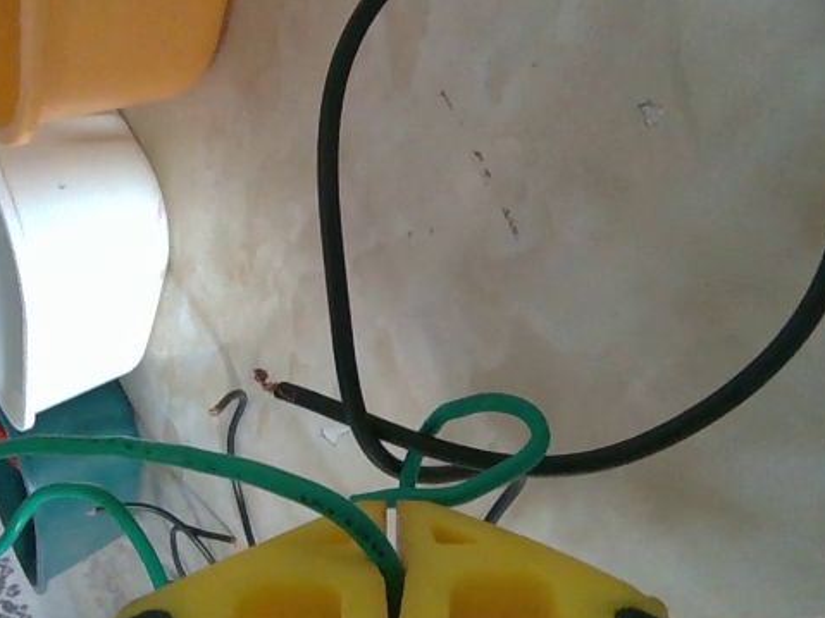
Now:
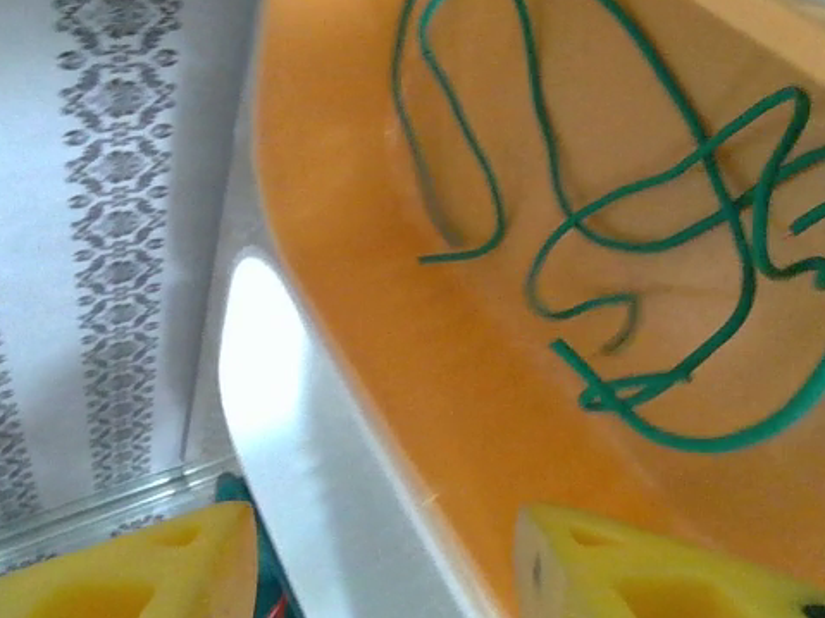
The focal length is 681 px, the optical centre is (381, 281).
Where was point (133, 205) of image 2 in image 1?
out of view
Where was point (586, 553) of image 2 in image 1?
on the gripper
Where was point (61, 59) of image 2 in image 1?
out of view
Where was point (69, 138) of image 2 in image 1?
out of view
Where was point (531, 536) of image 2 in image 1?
on the gripper
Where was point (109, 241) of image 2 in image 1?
out of view
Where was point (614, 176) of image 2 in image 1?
out of view
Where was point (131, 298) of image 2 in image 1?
out of view
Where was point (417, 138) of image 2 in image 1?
out of view
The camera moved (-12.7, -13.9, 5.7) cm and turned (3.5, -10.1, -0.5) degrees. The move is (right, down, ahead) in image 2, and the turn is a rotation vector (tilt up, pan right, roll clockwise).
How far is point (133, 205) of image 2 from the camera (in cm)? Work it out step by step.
Same point in image 1: out of view, so can't triangulate
Depth ≈ 51.6 cm
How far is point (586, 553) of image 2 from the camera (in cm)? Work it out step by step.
Same point in image 1: it moves with the camera, so can't triangulate
Depth ≈ 7.5 cm
